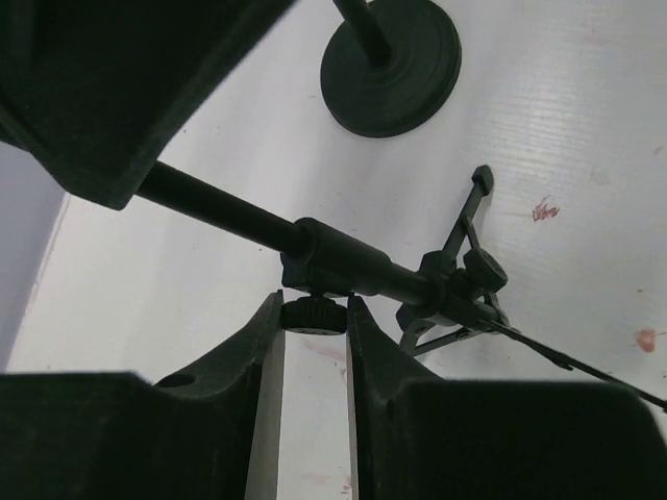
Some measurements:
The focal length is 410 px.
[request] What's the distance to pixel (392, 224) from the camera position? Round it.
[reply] 30 centimetres
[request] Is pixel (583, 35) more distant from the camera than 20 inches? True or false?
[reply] False
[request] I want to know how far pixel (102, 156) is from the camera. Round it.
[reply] 8 centimetres
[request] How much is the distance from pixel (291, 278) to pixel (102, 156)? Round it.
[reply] 7 centimetres
